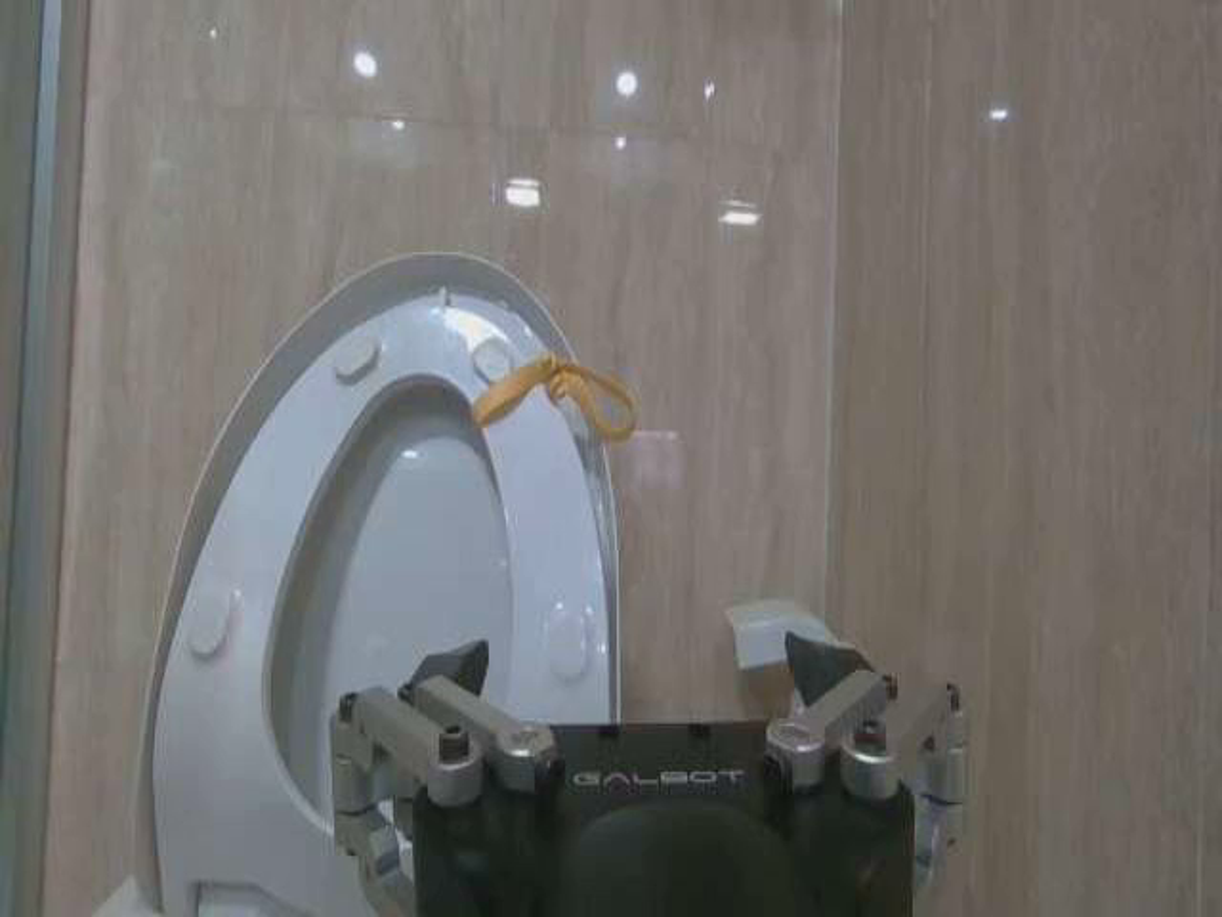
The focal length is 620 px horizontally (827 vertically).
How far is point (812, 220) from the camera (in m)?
0.703
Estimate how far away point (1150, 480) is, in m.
0.274
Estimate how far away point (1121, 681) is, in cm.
28.4
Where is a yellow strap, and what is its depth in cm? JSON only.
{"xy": [566, 381], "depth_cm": 54.9}
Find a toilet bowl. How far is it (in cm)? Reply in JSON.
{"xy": [371, 533], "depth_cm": 57.9}
